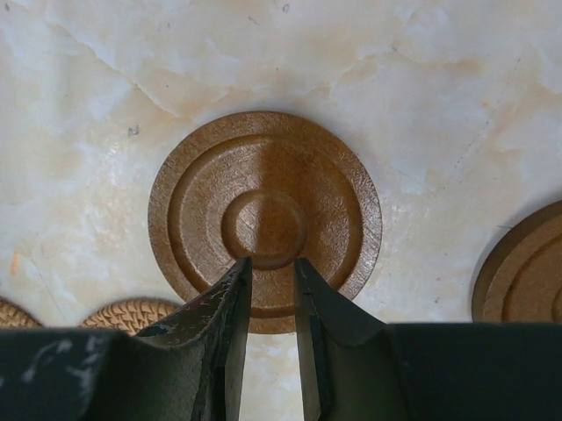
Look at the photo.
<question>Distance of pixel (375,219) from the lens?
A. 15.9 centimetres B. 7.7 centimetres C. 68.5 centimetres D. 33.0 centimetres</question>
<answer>A</answer>
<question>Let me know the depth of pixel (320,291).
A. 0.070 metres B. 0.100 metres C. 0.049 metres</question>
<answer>B</answer>
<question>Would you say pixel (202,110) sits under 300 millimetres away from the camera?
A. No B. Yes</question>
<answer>B</answer>
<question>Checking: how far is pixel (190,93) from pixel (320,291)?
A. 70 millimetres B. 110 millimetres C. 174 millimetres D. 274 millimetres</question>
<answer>B</answer>
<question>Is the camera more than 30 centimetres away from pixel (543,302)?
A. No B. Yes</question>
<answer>A</answer>
